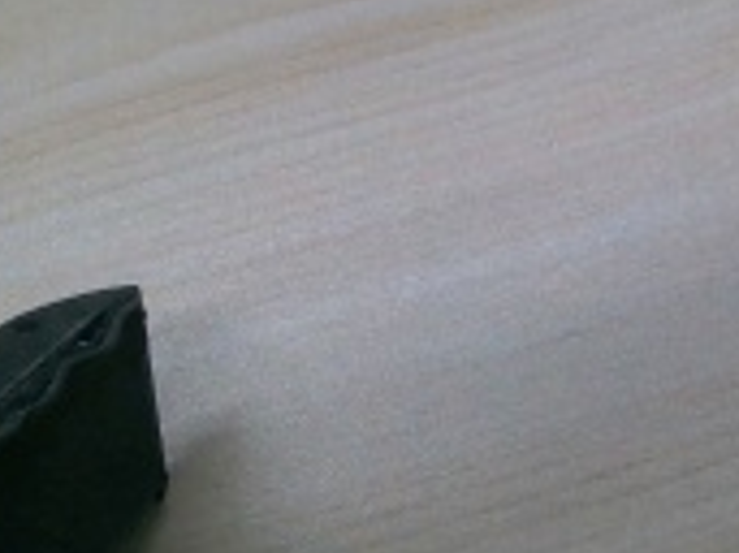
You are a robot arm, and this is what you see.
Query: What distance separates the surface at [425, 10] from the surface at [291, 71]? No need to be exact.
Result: 20mm
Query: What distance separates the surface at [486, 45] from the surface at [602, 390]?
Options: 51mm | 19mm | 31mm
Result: 51mm
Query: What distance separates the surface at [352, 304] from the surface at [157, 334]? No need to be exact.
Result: 23mm
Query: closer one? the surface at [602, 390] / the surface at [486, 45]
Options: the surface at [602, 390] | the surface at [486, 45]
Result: the surface at [602, 390]
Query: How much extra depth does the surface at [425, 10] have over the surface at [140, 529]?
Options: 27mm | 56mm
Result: 27mm
